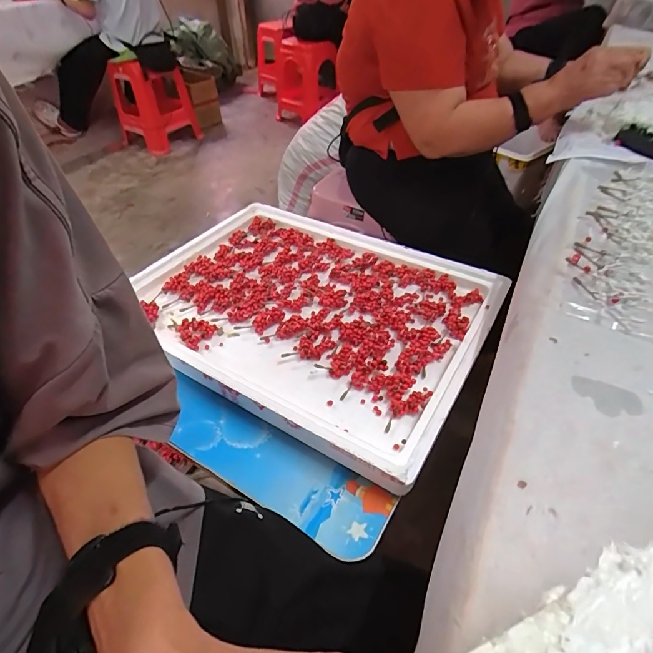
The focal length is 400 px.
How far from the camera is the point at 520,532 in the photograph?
0.279 metres

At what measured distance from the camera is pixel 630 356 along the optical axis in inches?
15.14

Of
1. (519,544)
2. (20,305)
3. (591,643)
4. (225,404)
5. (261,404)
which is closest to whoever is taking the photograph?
(591,643)

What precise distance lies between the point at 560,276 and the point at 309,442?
1.211 ft

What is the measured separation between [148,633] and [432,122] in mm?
877

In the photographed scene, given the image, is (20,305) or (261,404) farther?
(261,404)

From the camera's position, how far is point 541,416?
0.342 m

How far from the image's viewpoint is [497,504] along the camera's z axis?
0.292 metres

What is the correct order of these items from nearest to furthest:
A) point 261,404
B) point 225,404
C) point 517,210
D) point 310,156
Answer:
1. point 261,404
2. point 225,404
3. point 517,210
4. point 310,156

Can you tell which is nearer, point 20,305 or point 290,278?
point 20,305

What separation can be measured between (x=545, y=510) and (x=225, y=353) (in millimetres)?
489

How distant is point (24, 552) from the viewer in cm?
31.1

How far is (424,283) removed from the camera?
749 mm

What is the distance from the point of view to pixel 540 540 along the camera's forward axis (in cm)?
27.4

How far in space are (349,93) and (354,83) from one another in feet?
0.095

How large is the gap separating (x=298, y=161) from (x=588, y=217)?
4.587ft

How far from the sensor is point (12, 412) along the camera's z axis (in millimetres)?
280

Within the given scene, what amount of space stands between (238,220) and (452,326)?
562 mm

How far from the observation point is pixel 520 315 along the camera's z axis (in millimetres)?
465

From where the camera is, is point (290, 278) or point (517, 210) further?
point (517, 210)

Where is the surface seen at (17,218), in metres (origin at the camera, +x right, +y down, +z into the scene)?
(-0.160, -0.056, 0.206)

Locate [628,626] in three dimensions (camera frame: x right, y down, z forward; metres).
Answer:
(0.126, 0.125, 0.166)

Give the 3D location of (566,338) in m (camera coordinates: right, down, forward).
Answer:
(0.242, 0.012, 0.401)
